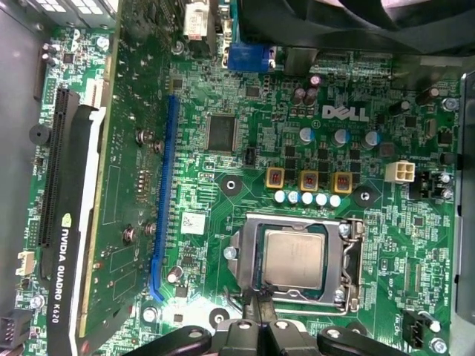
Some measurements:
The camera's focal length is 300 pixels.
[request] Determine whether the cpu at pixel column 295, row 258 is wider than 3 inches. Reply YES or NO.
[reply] NO
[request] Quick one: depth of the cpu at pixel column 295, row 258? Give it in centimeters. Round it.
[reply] The cpu at pixel column 295, row 258 sits 16 centimeters from the camera.
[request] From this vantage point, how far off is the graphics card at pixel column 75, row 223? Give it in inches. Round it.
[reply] The graphics card at pixel column 75, row 223 appears at a camera distance of 4 inches.
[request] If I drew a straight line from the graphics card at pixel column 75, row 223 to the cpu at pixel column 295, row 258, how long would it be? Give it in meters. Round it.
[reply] Measured point to point, the graphics card at pixel column 75, row 223 and the cpu at pixel column 295, row 258 are 0.11 meters apart.
